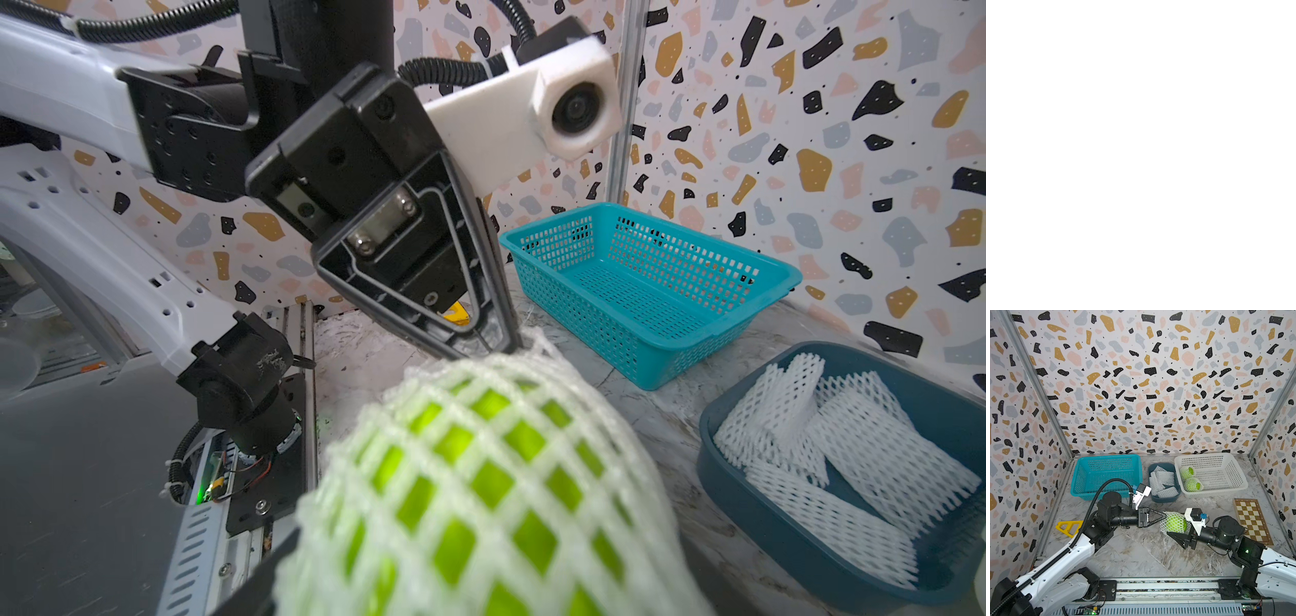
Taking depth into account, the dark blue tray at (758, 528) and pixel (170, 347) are 52.3 centimeters apart.
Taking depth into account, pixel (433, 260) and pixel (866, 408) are 43.8 centimeters apart.
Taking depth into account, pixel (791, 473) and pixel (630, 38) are 73.1 centimeters apart.
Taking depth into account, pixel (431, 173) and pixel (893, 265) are 64.5 centimeters apart.
